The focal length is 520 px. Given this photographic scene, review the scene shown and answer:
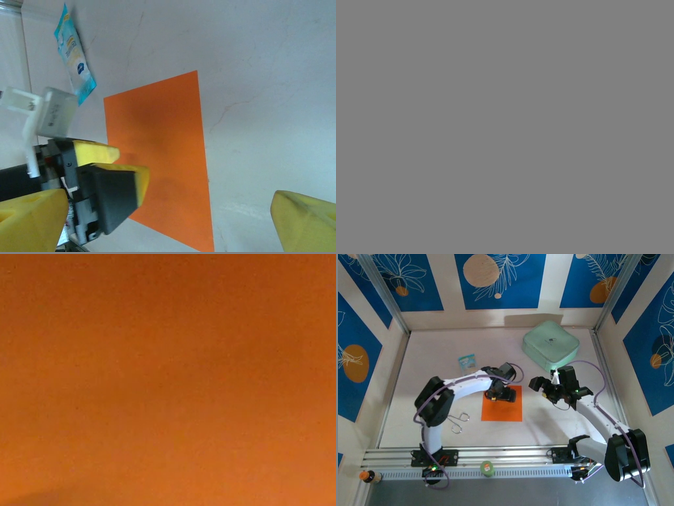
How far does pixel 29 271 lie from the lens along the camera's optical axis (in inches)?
4.10

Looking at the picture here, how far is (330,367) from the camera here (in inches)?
4.59

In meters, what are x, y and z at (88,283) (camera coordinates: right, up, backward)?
(-0.016, 0.020, -0.106)

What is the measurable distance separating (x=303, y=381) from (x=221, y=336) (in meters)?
0.023

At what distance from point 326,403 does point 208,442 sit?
0.097 ft

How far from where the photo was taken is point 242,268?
10.7cm

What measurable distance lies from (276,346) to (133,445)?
0.040 m

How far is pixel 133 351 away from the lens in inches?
4.41

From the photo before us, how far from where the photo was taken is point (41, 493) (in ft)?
0.405

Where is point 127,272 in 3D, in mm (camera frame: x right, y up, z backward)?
(-8, 22, -105)

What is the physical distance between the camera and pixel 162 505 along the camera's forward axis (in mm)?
127

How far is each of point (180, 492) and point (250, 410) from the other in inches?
1.04

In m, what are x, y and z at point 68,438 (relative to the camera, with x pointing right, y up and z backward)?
(-0.022, -0.013, -0.119)

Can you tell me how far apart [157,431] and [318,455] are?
40 millimetres

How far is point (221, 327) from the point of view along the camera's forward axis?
111 mm

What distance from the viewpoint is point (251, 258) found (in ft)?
0.348

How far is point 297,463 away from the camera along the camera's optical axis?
12.6 centimetres
